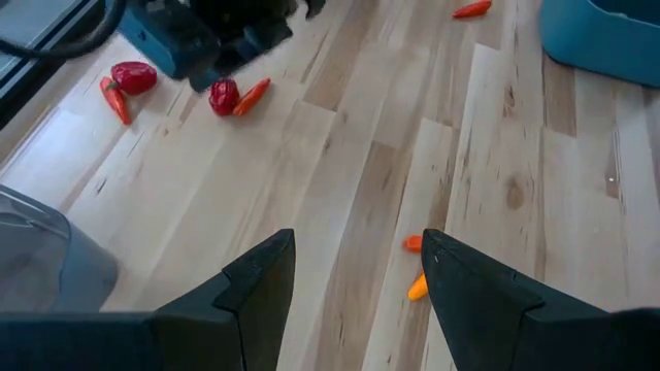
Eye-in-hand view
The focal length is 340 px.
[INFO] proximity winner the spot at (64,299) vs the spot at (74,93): The spot at (64,299).
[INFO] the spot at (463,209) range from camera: 0.320 meters.
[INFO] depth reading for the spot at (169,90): 0.335 meters.
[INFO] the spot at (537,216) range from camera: 0.327 meters.
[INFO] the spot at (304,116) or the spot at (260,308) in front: The spot at (260,308).
